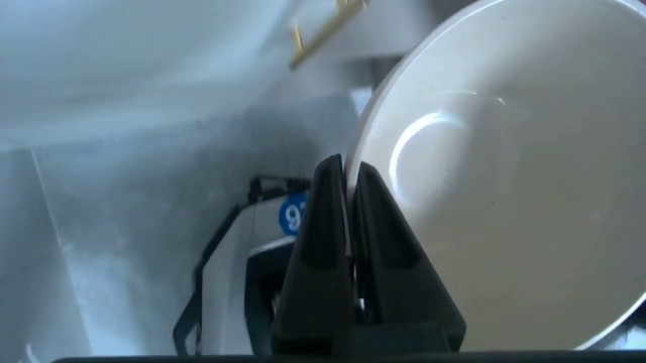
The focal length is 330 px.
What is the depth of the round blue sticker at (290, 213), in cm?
66.8
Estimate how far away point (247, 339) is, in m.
0.65
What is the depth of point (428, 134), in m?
0.15
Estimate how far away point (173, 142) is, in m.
0.78
